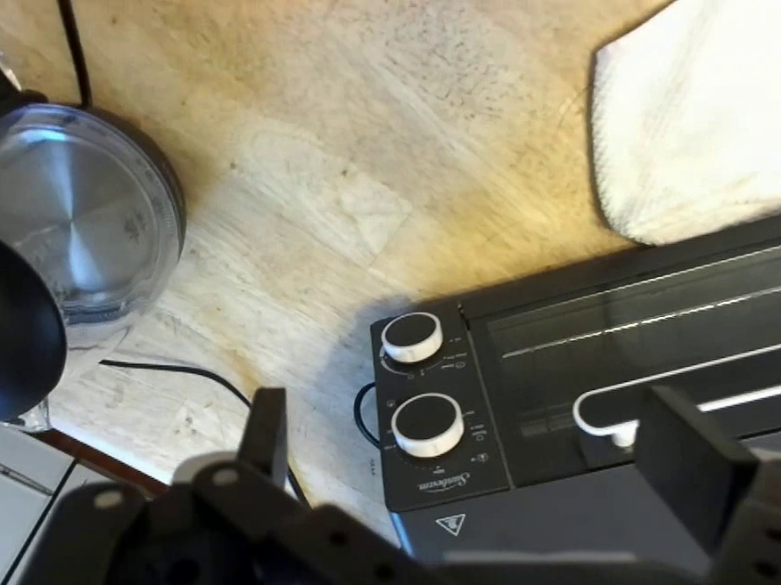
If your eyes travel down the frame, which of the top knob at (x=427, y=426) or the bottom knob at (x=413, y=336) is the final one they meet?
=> The top knob.
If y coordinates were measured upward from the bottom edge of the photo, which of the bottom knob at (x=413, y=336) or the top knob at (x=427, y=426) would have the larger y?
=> The bottom knob.
